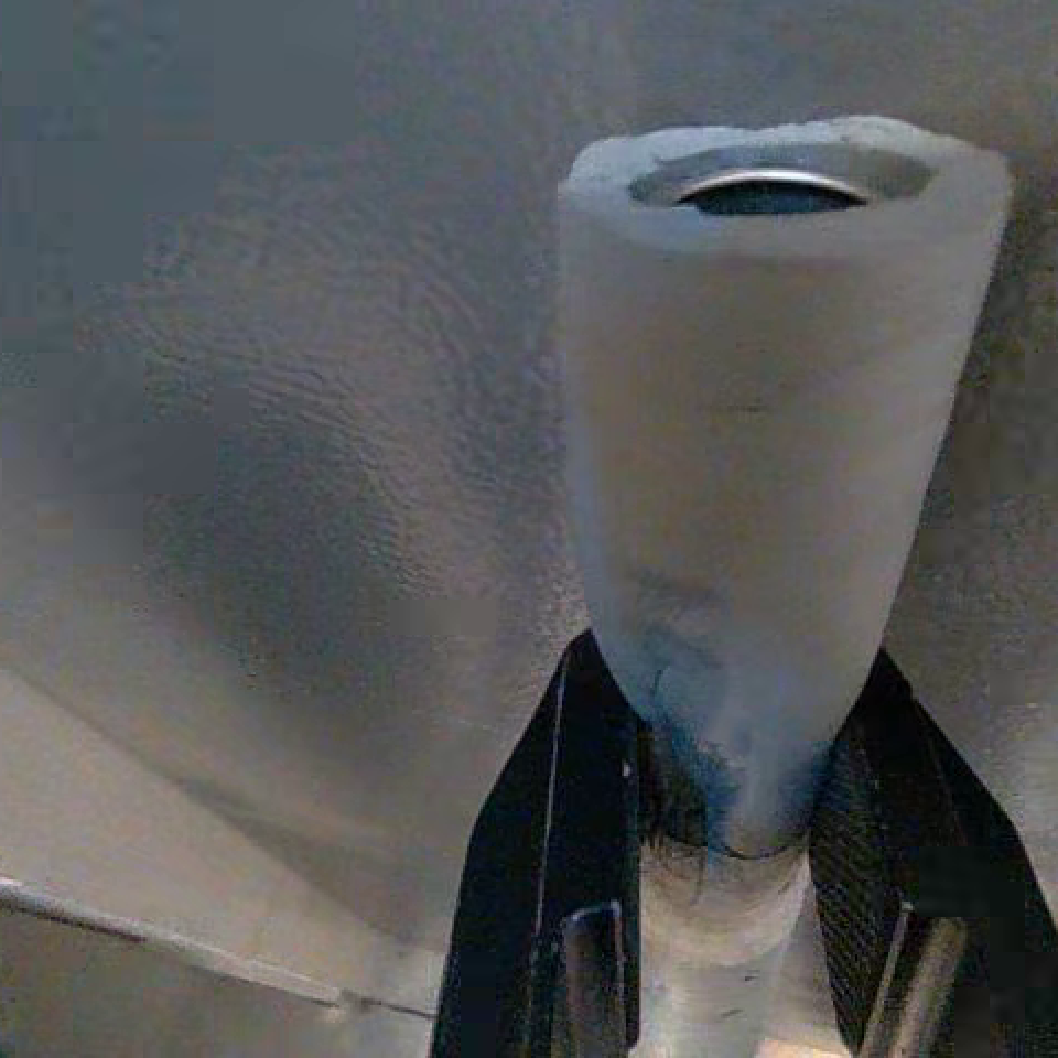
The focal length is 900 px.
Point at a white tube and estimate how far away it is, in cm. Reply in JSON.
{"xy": [761, 364], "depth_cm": 5.4}
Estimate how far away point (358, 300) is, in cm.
8.4
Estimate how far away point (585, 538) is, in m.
0.07
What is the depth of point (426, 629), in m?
0.13
